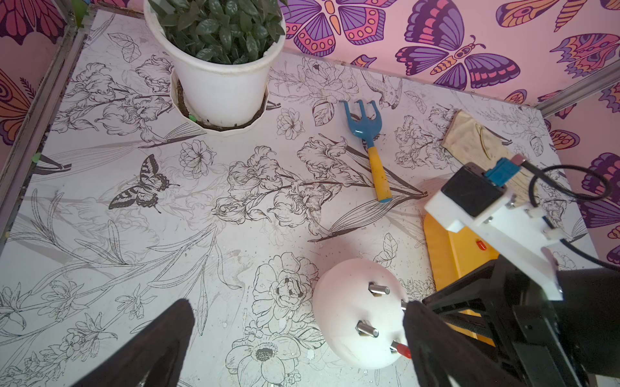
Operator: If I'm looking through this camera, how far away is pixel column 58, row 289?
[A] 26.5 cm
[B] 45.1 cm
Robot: [A]
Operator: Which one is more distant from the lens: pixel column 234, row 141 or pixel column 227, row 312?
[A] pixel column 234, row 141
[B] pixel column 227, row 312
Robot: [A]
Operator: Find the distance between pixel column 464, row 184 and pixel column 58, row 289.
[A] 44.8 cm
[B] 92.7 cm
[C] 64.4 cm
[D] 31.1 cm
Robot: [A]
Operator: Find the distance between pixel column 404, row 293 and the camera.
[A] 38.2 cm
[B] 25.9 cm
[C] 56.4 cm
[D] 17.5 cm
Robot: [B]
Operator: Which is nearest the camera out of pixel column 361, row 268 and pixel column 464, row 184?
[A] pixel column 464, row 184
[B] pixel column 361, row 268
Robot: [A]
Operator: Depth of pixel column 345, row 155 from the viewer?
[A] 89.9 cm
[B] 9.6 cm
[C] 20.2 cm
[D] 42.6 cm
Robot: [D]
